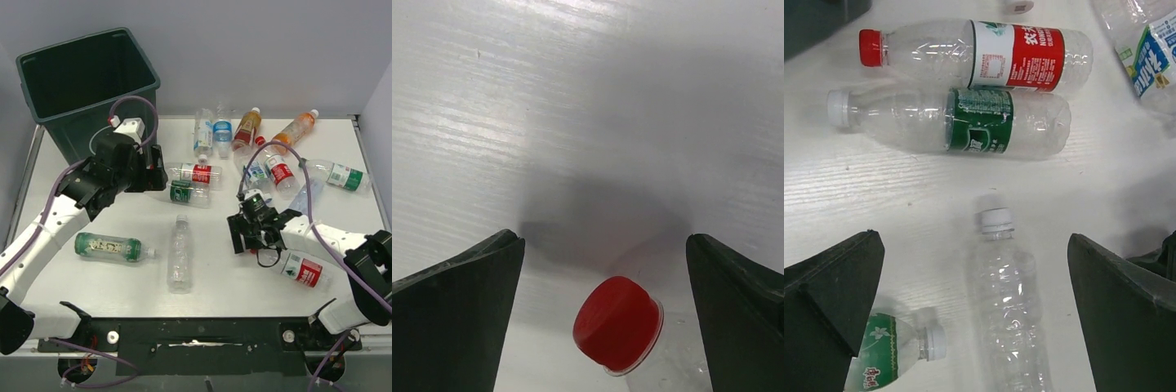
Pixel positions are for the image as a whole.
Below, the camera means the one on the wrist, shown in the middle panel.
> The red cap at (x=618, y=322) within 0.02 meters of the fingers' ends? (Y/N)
N
